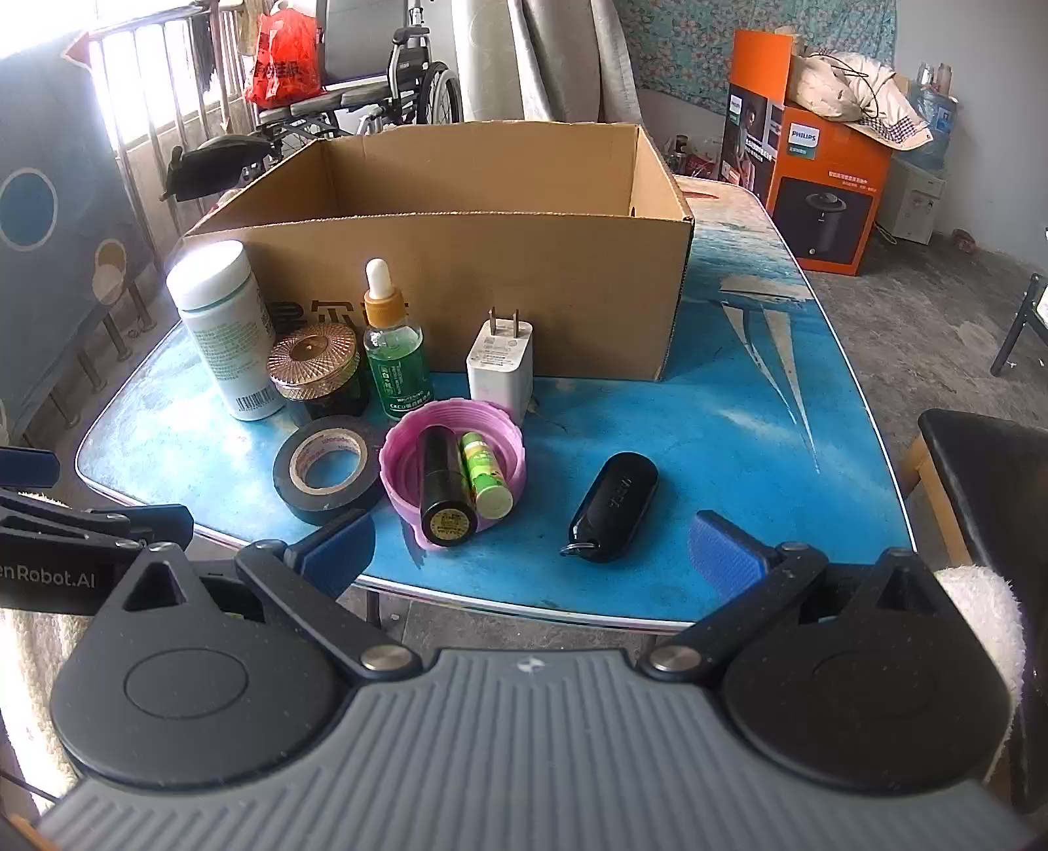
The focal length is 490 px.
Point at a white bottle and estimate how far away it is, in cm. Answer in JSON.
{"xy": [213, 288], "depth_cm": 22.3}
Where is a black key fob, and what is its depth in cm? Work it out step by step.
Pixel: (606, 521)
Endpoints: (585, 497), (639, 523)
Size in pixels = √((639 − 585)² + (523 − 497)²) = 60 px
True size ≈ 3.0 cm
Distance = focal length × true size ÷ size in pixels = 490 × 3.0 ÷ 60 = 24.5 cm
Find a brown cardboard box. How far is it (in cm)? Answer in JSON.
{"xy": [565, 226], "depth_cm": 23.3}
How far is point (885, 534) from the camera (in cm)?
22.6
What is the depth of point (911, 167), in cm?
141.0
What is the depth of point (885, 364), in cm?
102.4
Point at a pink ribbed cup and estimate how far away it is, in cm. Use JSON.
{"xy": [464, 415], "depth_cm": 27.0}
